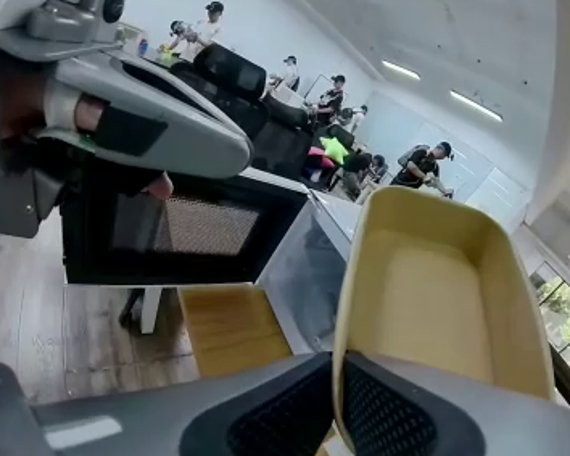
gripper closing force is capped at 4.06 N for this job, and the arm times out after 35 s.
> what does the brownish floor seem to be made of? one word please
wood
> Quick one: the surface at (335, 408) nearer the lens than the surface at (216, 200)? Answer yes or no.
yes
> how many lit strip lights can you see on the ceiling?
there are two lit strip lights on the ceiling.
> Which is the closer of the two, the surface at (569, 244) or the surface at (548, 87)?
the surface at (548, 87)
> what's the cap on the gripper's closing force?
the closing force is capped at 4.06 N.
> I want to know how far the surface at (557, 120) is from the camera.
98 centimeters
> Report the depth value at the container at (435, 295).
14 centimeters
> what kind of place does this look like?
a big indoor workspace with white walls
